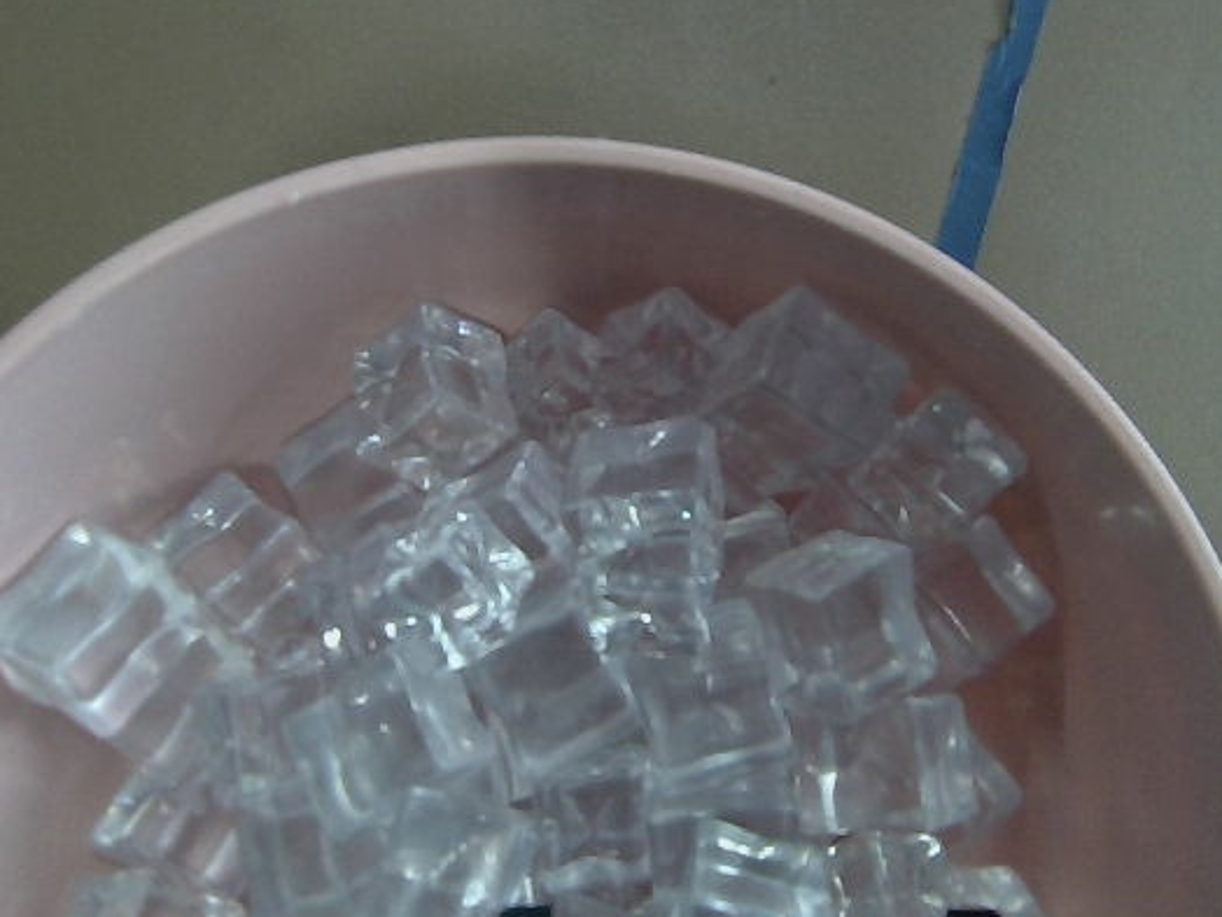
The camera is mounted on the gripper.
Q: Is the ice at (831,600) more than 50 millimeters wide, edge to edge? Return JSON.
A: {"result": false}
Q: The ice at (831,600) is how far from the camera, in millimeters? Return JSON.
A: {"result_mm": 180}
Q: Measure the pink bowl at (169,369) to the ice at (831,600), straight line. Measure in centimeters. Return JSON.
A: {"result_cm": 11.1}
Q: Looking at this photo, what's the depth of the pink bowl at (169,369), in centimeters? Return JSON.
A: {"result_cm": 16.1}
